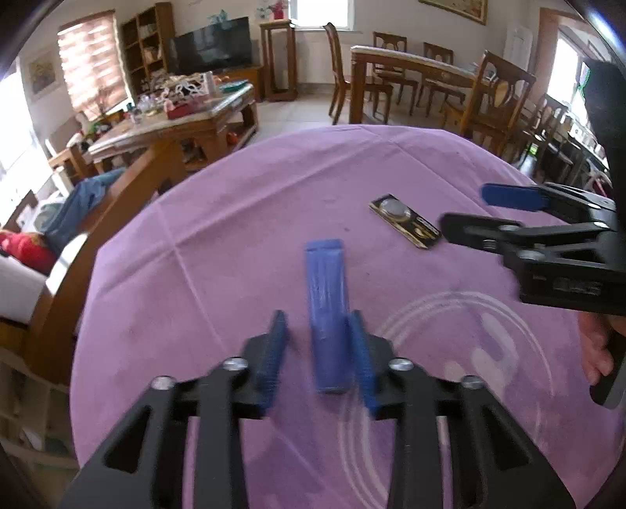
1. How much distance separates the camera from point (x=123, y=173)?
The distance from the camera to point (x=123, y=173) is 57.5 centimeters.
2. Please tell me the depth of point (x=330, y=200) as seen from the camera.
Point (x=330, y=200) lies at roughly 18.5 centimeters from the camera.
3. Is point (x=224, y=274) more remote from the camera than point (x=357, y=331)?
Yes
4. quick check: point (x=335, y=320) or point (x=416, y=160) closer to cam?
In the comparison between point (x=335, y=320) and point (x=416, y=160), the closer to the camera is point (x=335, y=320).
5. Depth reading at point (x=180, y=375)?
Along the camera's viewing axis, point (x=180, y=375) is 10.9 centimeters out.
